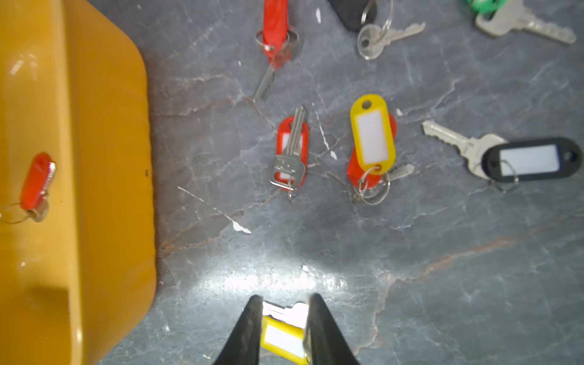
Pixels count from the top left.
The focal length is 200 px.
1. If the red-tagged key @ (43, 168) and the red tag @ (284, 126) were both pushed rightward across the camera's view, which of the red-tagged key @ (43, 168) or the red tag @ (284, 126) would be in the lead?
The red tag.
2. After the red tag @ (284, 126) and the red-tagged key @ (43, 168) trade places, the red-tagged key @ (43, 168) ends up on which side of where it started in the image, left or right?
Right.
